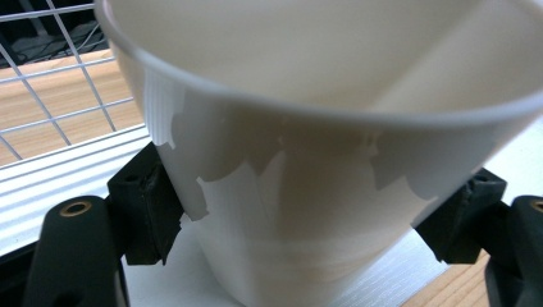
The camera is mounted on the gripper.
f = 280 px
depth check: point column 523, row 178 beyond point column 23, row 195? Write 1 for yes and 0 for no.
1
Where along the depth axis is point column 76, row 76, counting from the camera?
23.2 cm
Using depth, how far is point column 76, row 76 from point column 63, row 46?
162.4 cm
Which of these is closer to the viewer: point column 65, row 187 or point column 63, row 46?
Point column 65, row 187
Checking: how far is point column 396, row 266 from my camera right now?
11.9 cm
